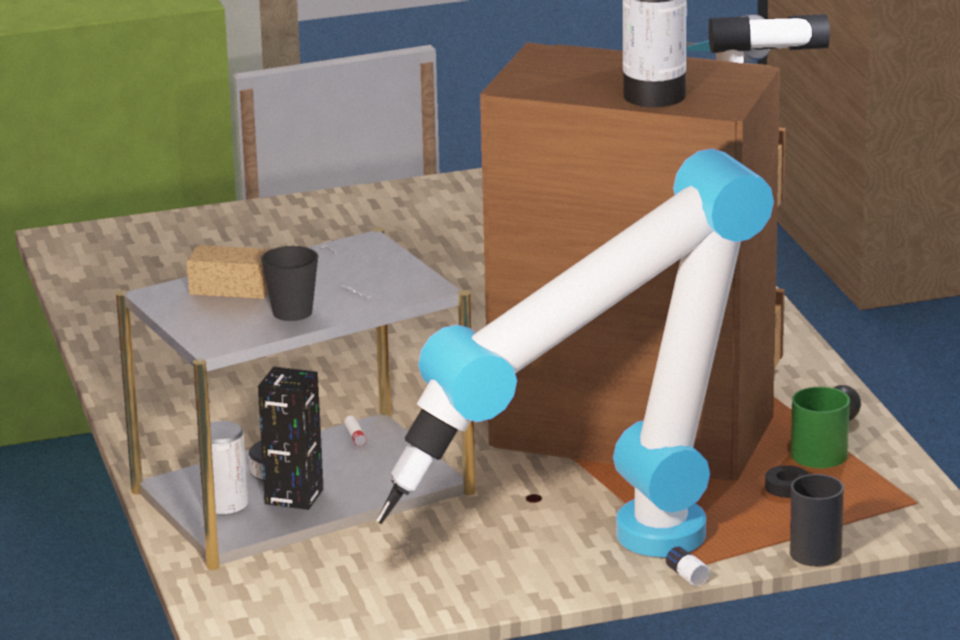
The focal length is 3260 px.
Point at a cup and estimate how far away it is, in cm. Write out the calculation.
Location: (290, 281)
Edge pixels: (289, 246), (289, 320)
Size in pixels = 320 - 246 = 74 px
True size ≈ 10.8 cm
Distance from the camera = focal length * true size / size in pixels = 3260 * 10.8 / 74 = 475.8 cm
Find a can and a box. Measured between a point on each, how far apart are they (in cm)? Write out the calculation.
Can: at (228, 467), depth ≈ 462.3 cm
Box: at (290, 437), depth ≈ 462.2 cm
Gap across the image ≈ 9.8 cm
Depth gap = 462.3 - 462.2 = 0.1 cm
Straight-line distance = sqrt(gap across the image^2 + depth gap^2) = sqrt(9.8^2 + 0.1^2) = 9.8 cm
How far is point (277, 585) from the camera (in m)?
4.510
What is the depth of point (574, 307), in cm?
436.1
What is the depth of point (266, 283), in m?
4.524
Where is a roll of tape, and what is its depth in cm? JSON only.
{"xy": [782, 479], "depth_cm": 473.8}
